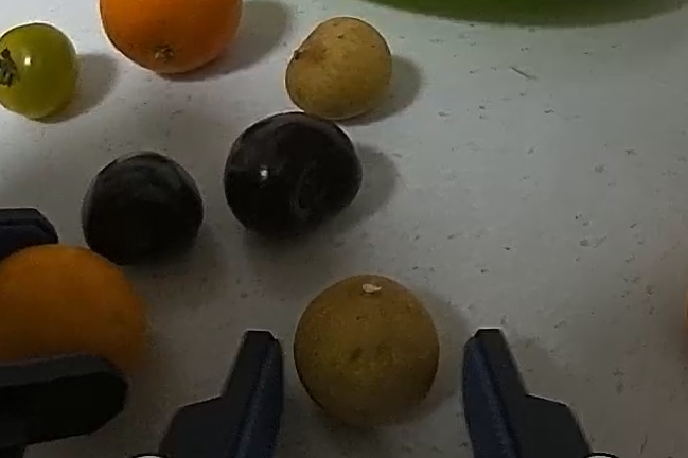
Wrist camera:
<question>With y measured upward from the image's bottom edge, which of the green tomato located at (x=35, y=68) or the yellow-green fruit located at (x=365, y=345) comes first when sorting by y descending?</question>
<answer>The green tomato.</answer>
<question>Ranking the objects by how close they appear to the image's bottom edge, closest first, does the yellow-green fruit located at (x=365, y=345) rank above the green tomato located at (x=35, y=68)?</question>
<answer>Yes.</answer>
<question>Which way should a wrist camera swing, left or right, to re-center its view from the green tomato located at (x=35, y=68) to the yellow-green fruit located at (x=365, y=345)?</question>
<answer>Right.</answer>
<question>If we want the yellow-green fruit located at (x=365, y=345) and the green tomato located at (x=35, y=68) less likely to touch, which way should the yellow-green fruit located at (x=365, y=345) be nudged sideways in the picture, left or right?</question>
<answer>Right.</answer>
<question>If this were one lens of a stereo pair, which would show the larger disparity between left and right images: the green tomato located at (x=35, y=68) or the yellow-green fruit located at (x=365, y=345)?</question>
<answer>The yellow-green fruit.</answer>
